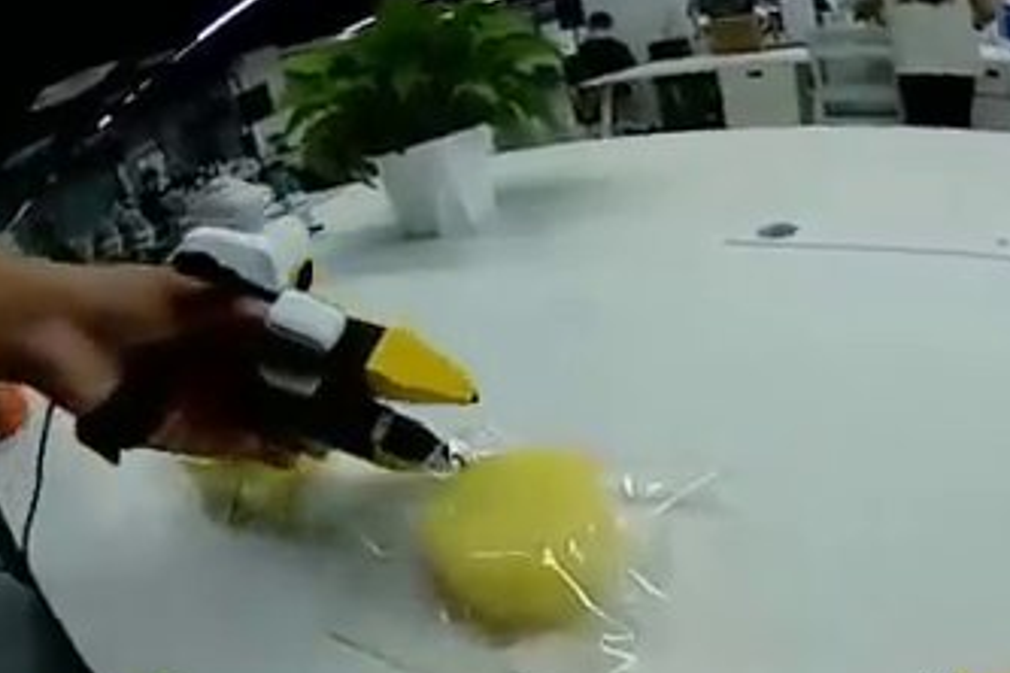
Treated as a south-up map, would the round yellow silicone block seen at 526,544 lie to the south of the potted plant? Answer: no
With focus locked on the round yellow silicone block seen at 526,544, does the potted plant sit behind the focus or in front of the focus? Answer: behind the focus
